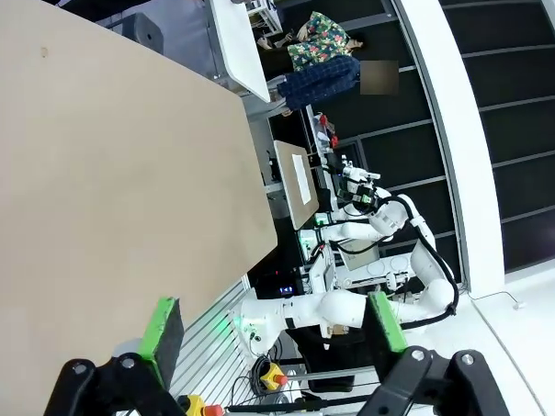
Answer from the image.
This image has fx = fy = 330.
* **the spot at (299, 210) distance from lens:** 90.8 inches
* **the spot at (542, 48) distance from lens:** 135.5 inches
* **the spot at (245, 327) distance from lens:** 42.6 inches
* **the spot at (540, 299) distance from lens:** 130.4 inches
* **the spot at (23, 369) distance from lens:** 10.2 inches
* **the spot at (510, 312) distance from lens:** 135.1 inches
